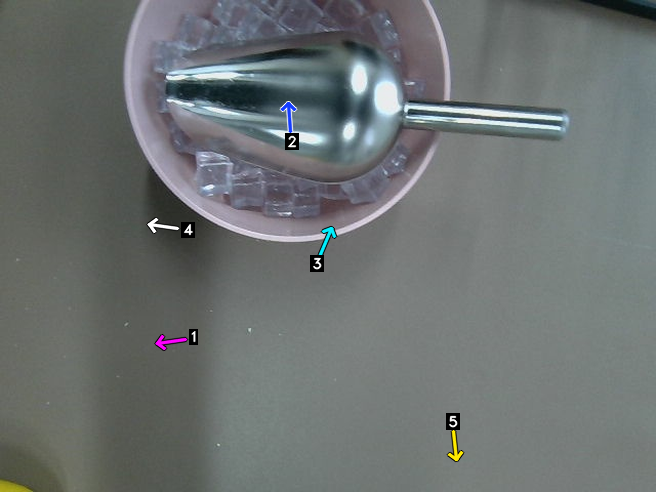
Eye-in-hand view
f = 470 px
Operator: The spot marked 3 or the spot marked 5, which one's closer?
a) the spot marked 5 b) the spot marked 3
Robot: b)
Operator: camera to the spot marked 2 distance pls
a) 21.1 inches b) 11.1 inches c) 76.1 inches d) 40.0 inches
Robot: b)
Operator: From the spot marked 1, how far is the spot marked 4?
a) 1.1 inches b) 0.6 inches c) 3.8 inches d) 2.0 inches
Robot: c)
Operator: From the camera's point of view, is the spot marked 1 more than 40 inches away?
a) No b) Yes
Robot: a)
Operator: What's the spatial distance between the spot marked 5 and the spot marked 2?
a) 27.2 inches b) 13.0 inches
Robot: b)
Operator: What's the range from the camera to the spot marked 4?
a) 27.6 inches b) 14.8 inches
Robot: b)
